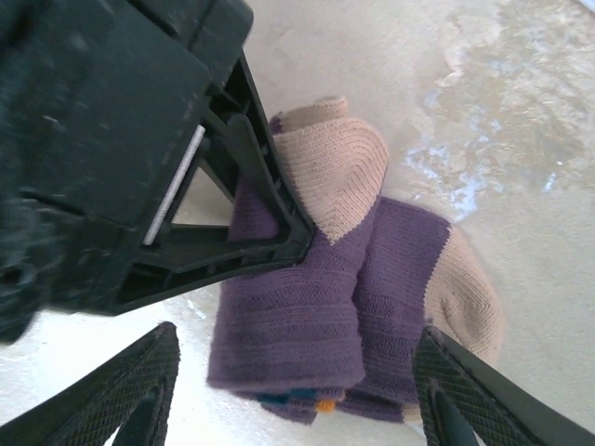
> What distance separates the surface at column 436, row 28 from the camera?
The surface at column 436, row 28 lies at roughly 18.9 centimetres from the camera.
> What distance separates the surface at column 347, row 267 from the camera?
The surface at column 347, row 267 lies at roughly 13.6 centimetres from the camera.
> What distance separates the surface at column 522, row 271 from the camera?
The surface at column 522, row 271 lies at roughly 16.8 centimetres from the camera.
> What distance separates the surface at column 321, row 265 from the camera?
The surface at column 321, row 265 lies at roughly 13.2 centimetres from the camera.
